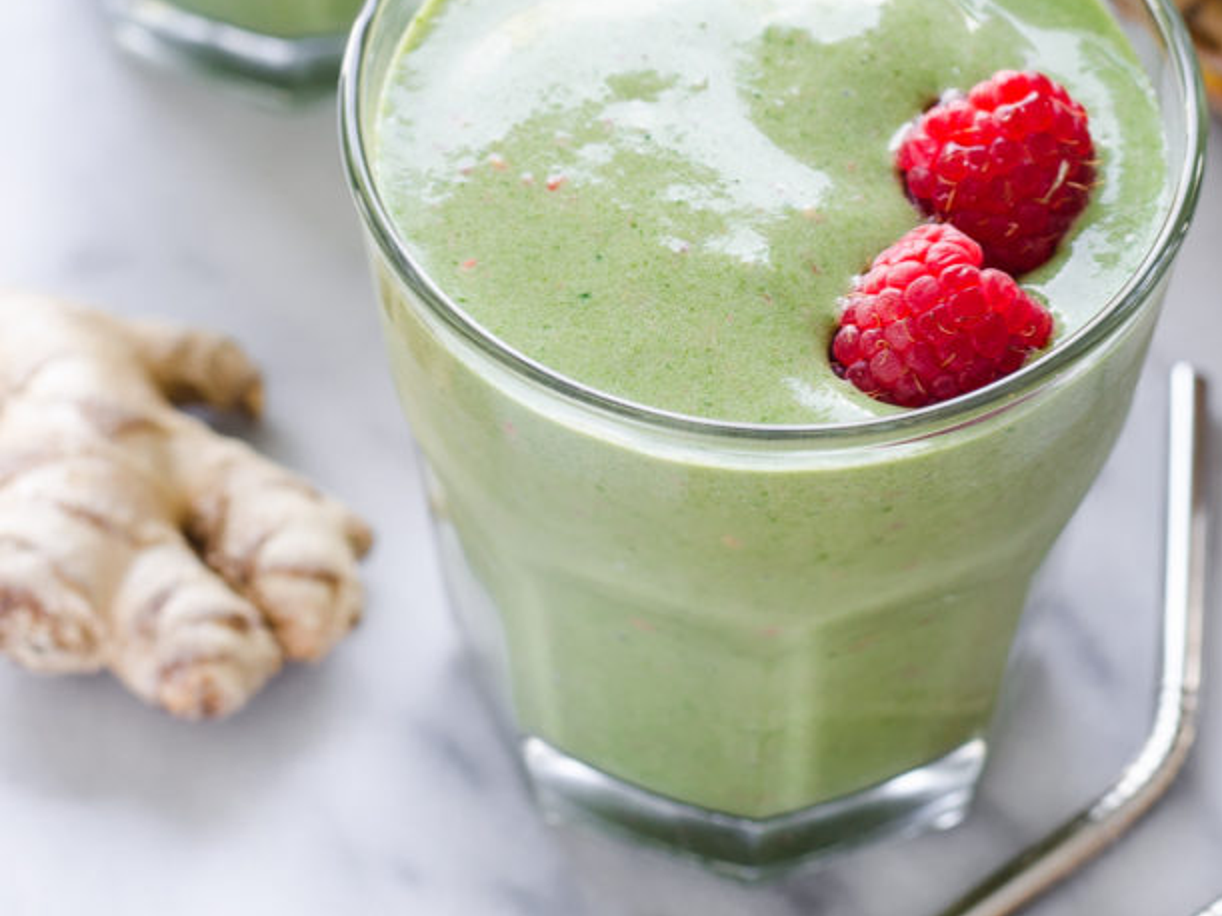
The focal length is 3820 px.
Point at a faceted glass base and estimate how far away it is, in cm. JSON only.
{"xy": [741, 835], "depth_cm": 44.5}
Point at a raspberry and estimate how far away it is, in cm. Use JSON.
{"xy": [935, 321], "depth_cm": 39.2}
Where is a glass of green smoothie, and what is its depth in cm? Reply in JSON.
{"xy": [709, 281], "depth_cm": 40.4}
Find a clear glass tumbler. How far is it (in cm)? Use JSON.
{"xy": [809, 509], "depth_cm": 39.1}
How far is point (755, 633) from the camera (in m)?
0.413
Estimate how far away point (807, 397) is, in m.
0.395
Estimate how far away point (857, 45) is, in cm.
42.5
